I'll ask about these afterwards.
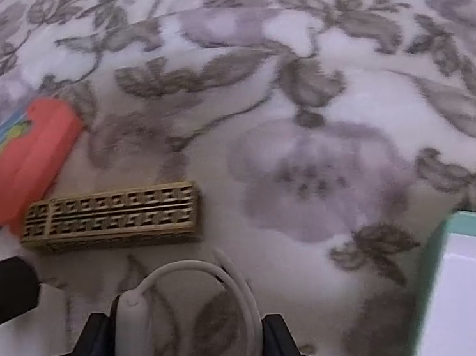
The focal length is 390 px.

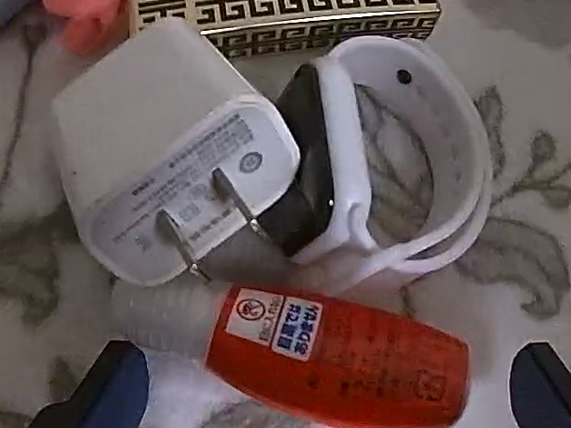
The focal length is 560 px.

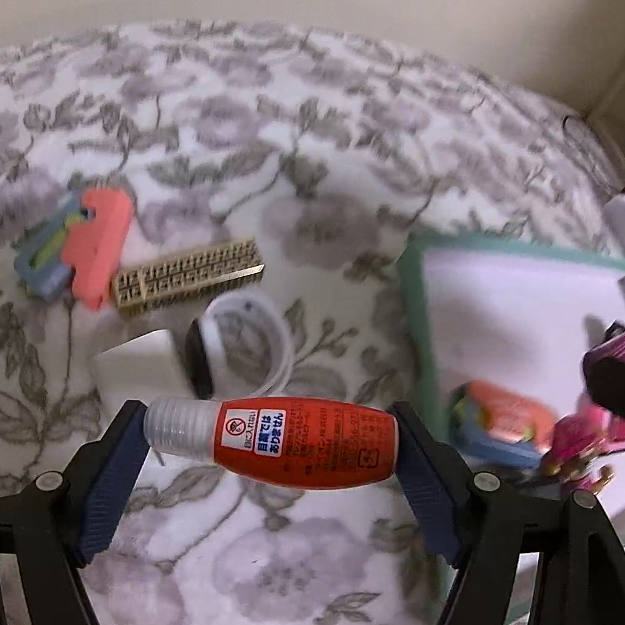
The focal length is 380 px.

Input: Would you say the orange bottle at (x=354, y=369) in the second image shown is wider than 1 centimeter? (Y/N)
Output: Y
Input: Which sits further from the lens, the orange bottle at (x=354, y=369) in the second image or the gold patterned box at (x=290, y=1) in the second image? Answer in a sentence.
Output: The gold patterned box is deeper.
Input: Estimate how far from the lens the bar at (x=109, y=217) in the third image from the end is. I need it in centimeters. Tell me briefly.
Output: Roughly 15.4 centimeters from the viewpoint.
